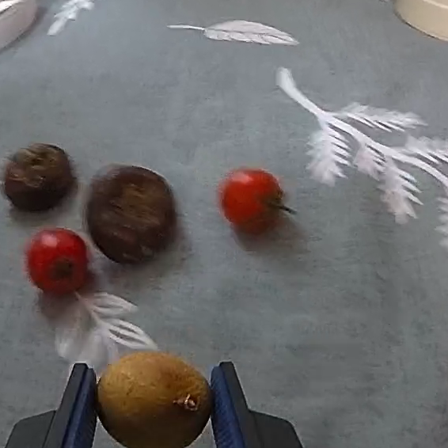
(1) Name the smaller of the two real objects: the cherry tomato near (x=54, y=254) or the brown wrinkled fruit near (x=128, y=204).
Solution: cherry tomato
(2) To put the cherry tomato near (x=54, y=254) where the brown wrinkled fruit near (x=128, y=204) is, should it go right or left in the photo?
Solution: right
